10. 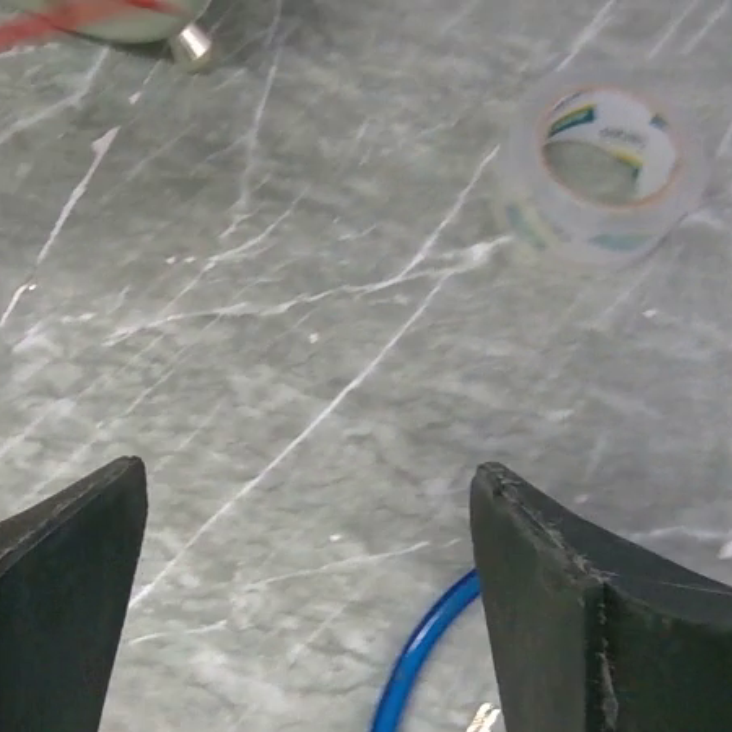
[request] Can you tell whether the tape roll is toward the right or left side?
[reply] right
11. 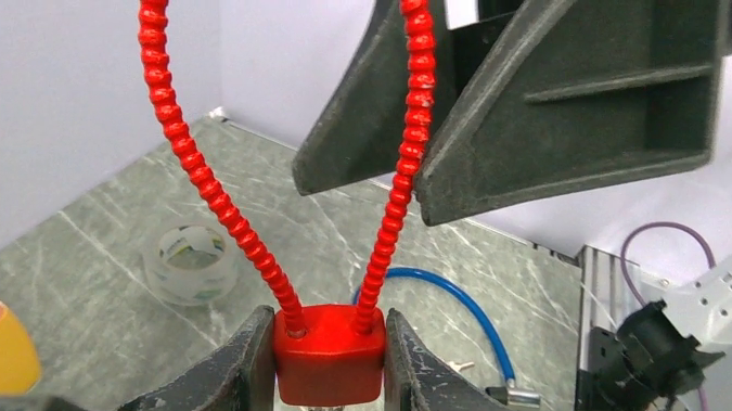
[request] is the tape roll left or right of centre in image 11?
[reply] left
